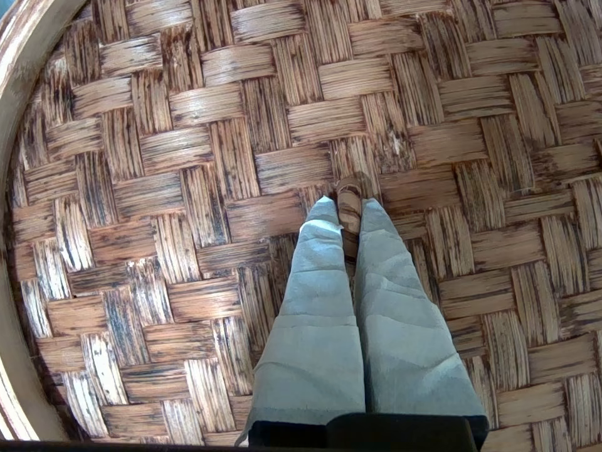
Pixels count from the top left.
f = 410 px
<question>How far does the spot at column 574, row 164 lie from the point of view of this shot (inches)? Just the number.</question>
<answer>5.8</answer>
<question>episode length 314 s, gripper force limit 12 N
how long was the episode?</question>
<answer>The episode was 314 s long.</answer>
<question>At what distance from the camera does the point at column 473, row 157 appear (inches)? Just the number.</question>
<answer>5.8</answer>
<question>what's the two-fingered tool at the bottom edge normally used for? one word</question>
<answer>Gripping</answer>
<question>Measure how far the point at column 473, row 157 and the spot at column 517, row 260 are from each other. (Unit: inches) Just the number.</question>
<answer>1.6</answer>
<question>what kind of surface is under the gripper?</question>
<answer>It's a brown woven surface made of wide, flat strips, with a raised rim on the left.</answer>
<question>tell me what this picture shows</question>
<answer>Two pale-covered gripper fingers reach over a brown woven surface with a curved rim, with a small brown banded object at their tips.</answer>
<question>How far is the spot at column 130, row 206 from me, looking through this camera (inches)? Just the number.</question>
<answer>6.1</answer>
